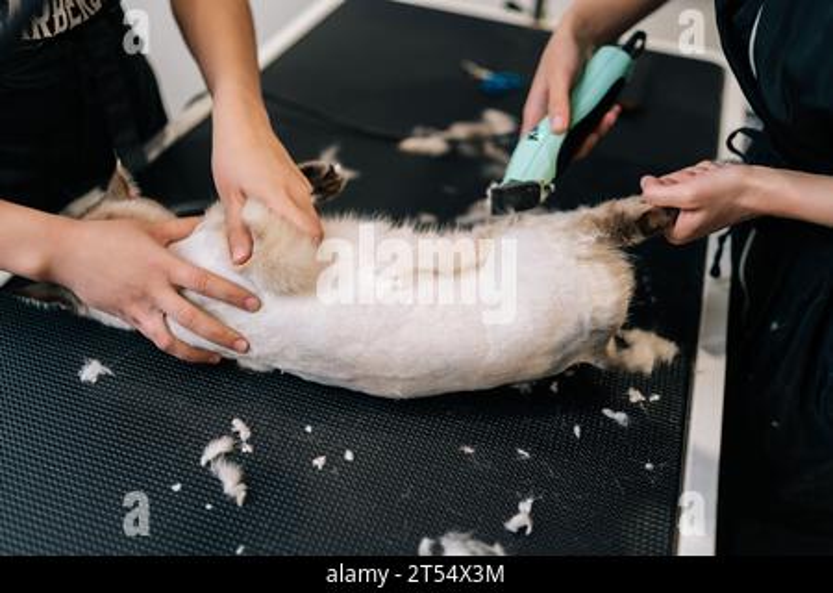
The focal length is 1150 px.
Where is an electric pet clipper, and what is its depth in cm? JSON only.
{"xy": [563, 147], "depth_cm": 96.8}
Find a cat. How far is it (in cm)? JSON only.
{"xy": [419, 297], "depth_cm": 84.4}
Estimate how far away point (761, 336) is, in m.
0.999
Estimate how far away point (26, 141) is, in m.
0.958
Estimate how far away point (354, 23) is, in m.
1.357
